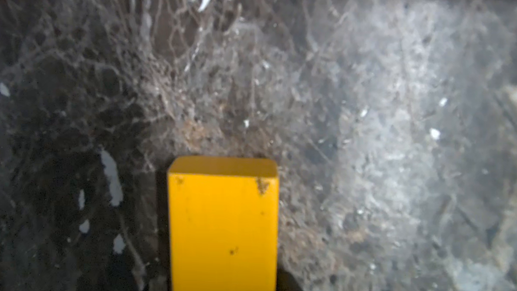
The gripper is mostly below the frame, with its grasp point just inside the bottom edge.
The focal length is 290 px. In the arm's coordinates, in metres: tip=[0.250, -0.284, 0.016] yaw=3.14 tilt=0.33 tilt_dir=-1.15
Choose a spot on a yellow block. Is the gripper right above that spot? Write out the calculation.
Yellow block: at (221, 251)
Going straight down, the gripper lands at: (216, 285)
Error right in the picture ≈ 0.003 m
Error up in the picture ≈ 0.020 m
Picture right, in the arm's axes = (cos(yaw), sin(yaw)) = (cos(3.14), sin(3.14)) = (-1.000, 0.002)
Picture up, in the arm's axes = (-sin(yaw), cos(yaw)) = (-0.002, -1.000)
Move = error right · picture right + error up · picture up = 0.003 · (-1.000, 0.002) + 0.020 · (-0.002, -1.000) = (-0.003, -0.020) m
New position = tip + move = (0.250, -0.284) + (-0.003, -0.020) = (0.247, -0.304) m
Length of the move = √((-0.003)² + (-0.020)²) = 0.02022 m
Lined up (within 0.02 m)? 0.02022 ≥ 0.02, so no
